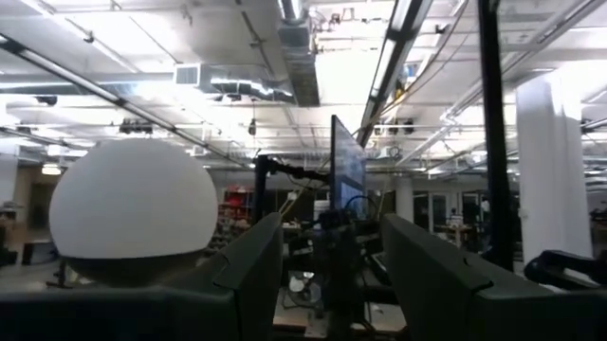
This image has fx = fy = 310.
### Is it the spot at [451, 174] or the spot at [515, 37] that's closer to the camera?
spot at [515, 37]

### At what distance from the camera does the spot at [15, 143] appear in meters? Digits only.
4.37

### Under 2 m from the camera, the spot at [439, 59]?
no

